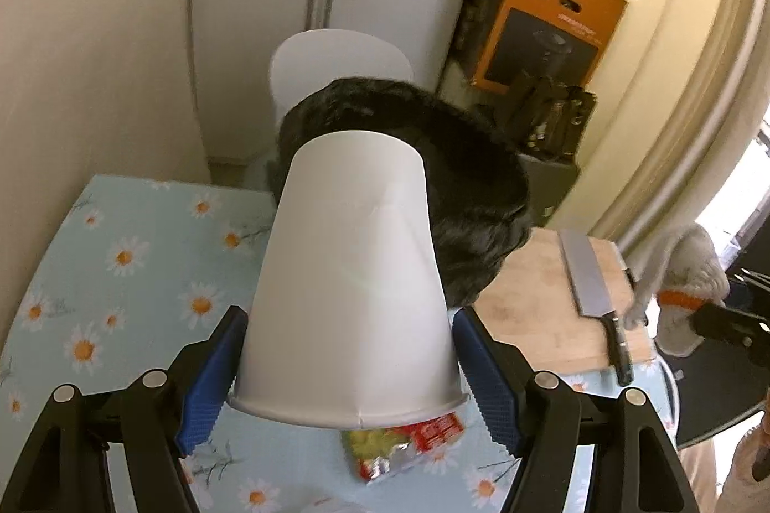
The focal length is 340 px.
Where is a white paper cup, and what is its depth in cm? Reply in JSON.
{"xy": [350, 284], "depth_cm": 8.7}
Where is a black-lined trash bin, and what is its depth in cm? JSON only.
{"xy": [466, 195], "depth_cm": 39.9}
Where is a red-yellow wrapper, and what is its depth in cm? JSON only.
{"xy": [399, 445], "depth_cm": 27.6}
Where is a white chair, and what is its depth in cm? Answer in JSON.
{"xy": [339, 56], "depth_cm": 88.1}
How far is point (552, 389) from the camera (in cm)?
6.4
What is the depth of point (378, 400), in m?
0.073
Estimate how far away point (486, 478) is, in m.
0.262
